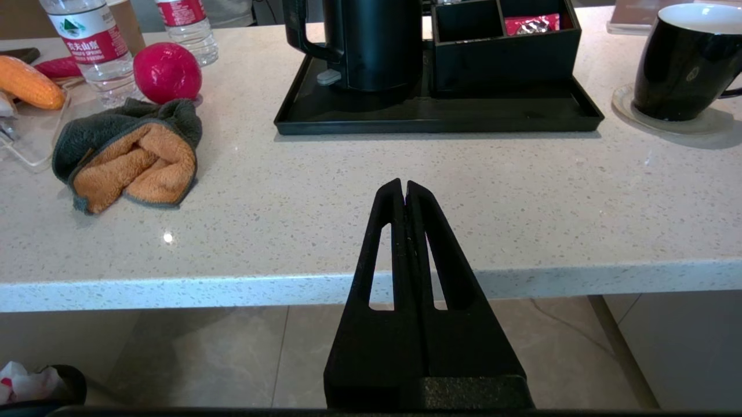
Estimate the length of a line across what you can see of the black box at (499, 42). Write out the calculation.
Actual span ≈ 17.1 cm
Opposite edges: (433, 48), (579, 36)
Span in pixels = √((579 − 433)² + (48 − 36)²) = 146 px
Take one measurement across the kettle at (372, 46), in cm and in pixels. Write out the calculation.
Actual span ≈ 17.4 cm
Opposite edges: (292, 46), (422, 46)
Span in pixels = 422 − 292 = 130 px
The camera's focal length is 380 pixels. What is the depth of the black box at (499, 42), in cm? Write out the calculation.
Depth = focal length × actual span / span in pixels = 380 × 17.1 / 146 = 44.5 cm
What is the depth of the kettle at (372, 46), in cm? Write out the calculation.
Depth = focal length × actual span / span in pixels = 380 × 17.4 / 130 = 50.9 cm
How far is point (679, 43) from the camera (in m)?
0.373
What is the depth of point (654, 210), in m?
0.337
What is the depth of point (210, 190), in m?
0.394
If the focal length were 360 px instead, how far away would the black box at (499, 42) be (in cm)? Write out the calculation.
Depth = focal length × actual span / span in pixels = 360 × 17.1 / 146 = 42.2 cm
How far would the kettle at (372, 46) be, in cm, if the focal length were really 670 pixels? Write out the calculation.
Depth = focal length × actual span / span in pixels = 670 × 17.4 / 130 = 89.7 cm
